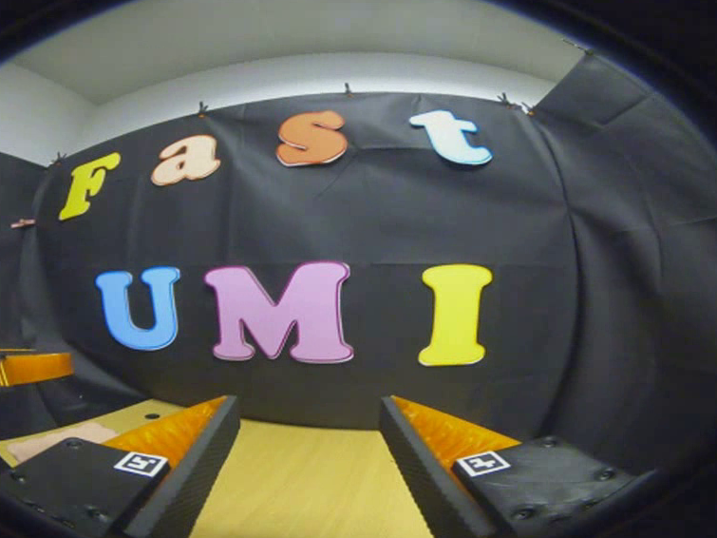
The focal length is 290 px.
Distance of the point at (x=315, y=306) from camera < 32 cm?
no

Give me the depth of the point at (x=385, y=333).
roughly 65.9 cm

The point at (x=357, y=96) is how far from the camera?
roughly 70.6 cm

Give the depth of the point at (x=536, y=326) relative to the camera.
roughly 63.8 cm

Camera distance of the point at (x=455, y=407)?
roughly 64.7 cm

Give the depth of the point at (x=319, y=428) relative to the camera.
roughly 68.6 cm

